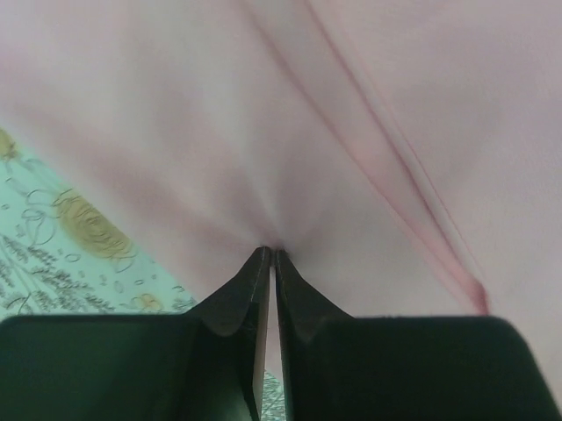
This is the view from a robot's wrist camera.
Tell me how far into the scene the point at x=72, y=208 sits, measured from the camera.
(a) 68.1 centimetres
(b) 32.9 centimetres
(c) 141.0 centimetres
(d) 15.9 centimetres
(d)
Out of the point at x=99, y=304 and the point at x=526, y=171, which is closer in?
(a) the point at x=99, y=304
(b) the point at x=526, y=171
(b)
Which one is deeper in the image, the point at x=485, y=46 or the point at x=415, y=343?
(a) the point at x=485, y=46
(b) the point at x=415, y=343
(a)
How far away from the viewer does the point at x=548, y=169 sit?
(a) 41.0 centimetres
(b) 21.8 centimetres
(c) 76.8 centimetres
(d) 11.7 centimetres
(d)
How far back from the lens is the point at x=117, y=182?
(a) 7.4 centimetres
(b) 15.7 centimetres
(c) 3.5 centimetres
(b)
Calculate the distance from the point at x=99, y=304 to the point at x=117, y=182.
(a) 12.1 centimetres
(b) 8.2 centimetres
(b)
